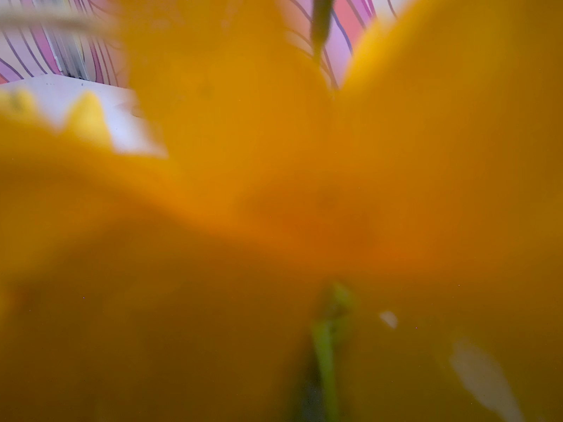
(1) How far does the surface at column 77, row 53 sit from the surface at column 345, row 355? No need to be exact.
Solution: About 693 millimeters
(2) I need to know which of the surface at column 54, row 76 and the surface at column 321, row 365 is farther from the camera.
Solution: The surface at column 54, row 76
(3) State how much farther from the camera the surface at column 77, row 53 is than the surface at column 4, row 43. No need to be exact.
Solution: About 91 millimeters
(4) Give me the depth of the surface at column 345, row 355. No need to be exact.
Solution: About 54 millimeters
